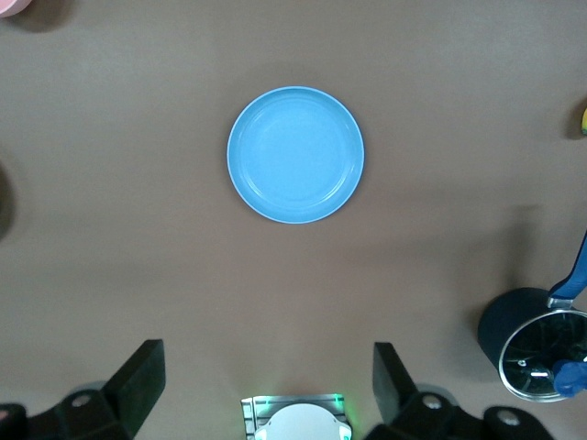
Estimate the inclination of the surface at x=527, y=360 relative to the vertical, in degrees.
81 deg
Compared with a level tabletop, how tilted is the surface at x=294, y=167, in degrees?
1 deg
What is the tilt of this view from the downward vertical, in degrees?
17 deg
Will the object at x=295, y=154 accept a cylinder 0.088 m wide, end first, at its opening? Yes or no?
yes
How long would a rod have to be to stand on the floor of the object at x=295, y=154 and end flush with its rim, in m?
0.012 m
